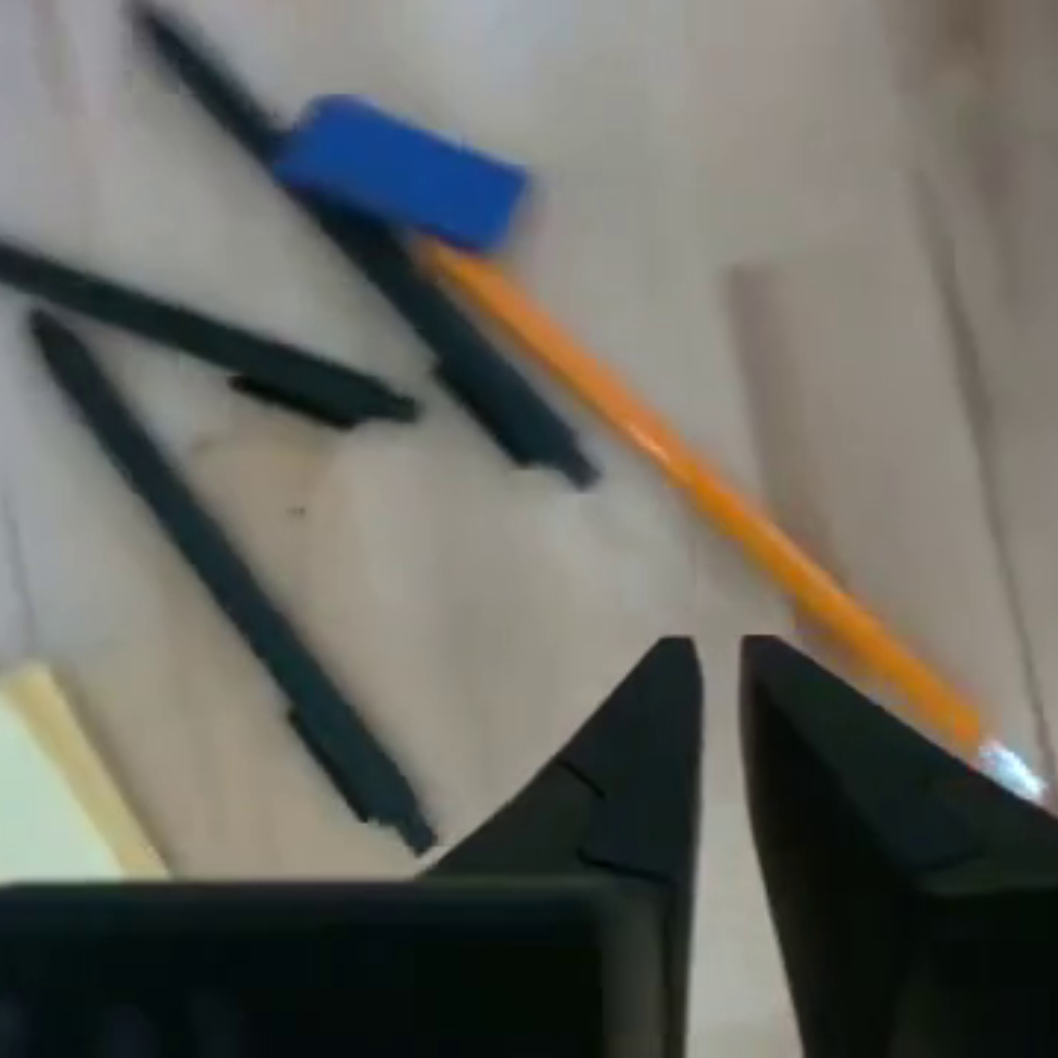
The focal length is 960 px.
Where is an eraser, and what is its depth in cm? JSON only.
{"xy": [365, 160], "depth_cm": 19.5}
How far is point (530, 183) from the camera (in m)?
0.204
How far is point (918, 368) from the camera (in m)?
0.198
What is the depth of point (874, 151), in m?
0.199
